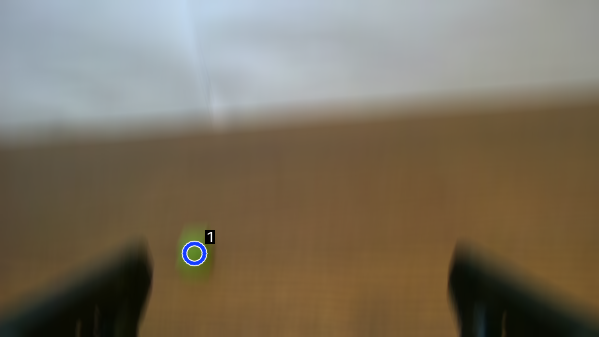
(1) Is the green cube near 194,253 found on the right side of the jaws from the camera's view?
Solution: nope
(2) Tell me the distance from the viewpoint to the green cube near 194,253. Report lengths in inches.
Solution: 12.0 inches
